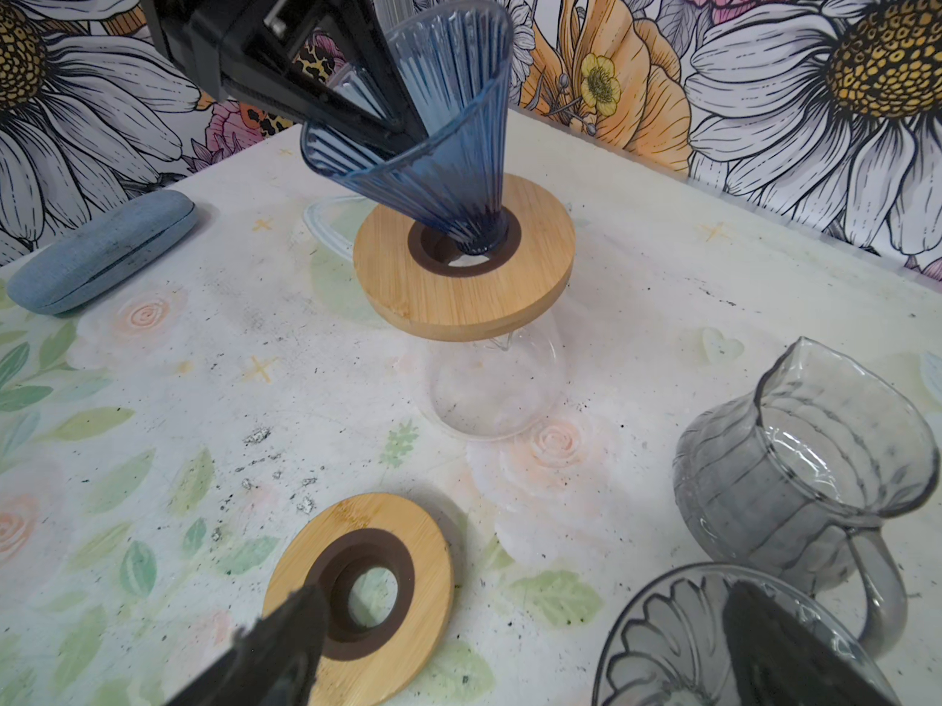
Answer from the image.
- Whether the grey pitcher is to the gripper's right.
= yes
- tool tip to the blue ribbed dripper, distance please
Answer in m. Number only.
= 0.208
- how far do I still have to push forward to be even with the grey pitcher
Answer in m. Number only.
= 0.071
